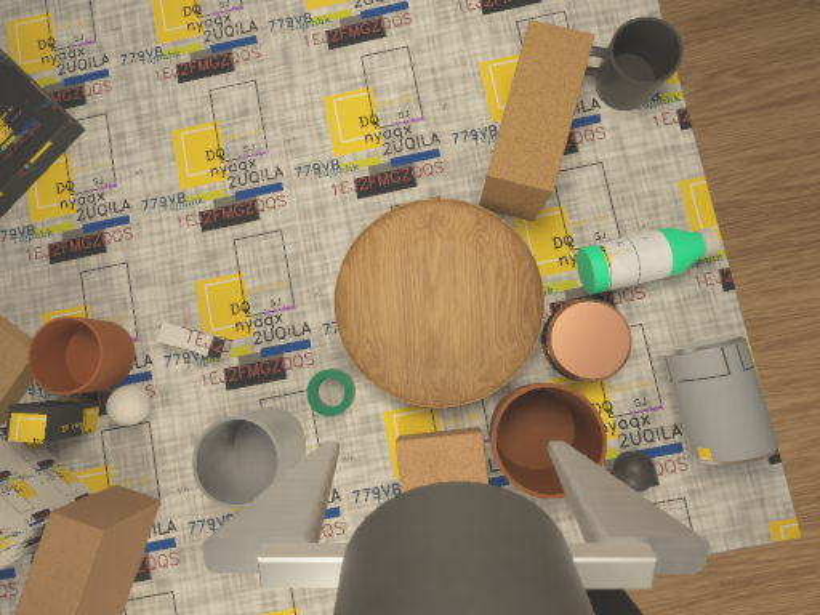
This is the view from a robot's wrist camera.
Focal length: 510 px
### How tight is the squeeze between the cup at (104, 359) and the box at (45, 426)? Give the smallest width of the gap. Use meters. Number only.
0.010

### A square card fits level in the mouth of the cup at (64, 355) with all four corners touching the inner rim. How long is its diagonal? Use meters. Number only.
0.075

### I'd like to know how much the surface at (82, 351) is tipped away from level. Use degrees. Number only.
0

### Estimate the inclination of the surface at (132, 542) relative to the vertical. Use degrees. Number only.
0

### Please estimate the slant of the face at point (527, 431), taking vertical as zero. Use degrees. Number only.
90

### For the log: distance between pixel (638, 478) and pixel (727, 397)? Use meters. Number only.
0.111

